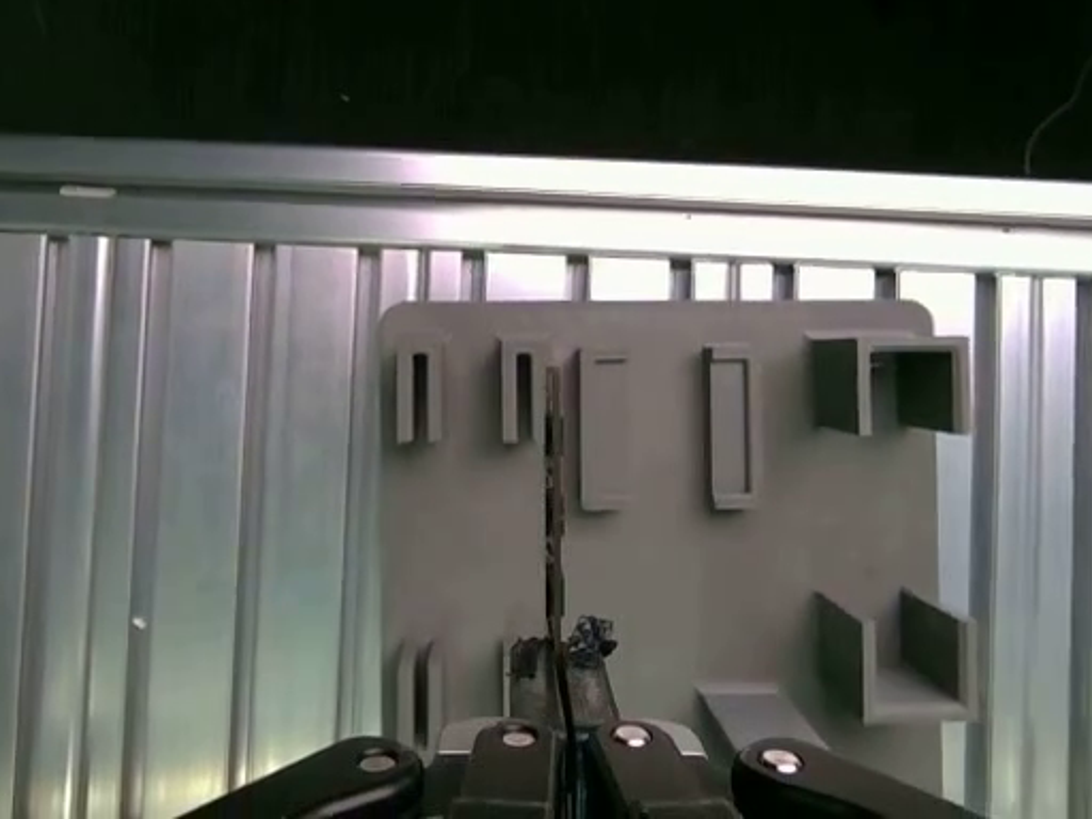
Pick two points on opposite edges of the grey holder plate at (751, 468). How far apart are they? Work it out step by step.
Actual span: about 20.4 cm
Edges: (384, 547), (935, 543)
Span in the image = sqrt((935 - 384)^2 + (547 - 543)^2) = 551 px
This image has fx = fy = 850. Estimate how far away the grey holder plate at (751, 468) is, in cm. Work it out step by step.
Distance from the camera = focal length * actual span / span in the image = 850 * 20.4 / 551 = 31.5 cm
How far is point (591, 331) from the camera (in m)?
0.313
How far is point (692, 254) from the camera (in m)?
0.322
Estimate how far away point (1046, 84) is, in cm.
113.1
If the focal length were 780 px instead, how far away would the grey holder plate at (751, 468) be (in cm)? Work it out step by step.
Distance from the camera = focal length * actual span / span in the image = 780 * 20.4 / 551 = 28.9 cm
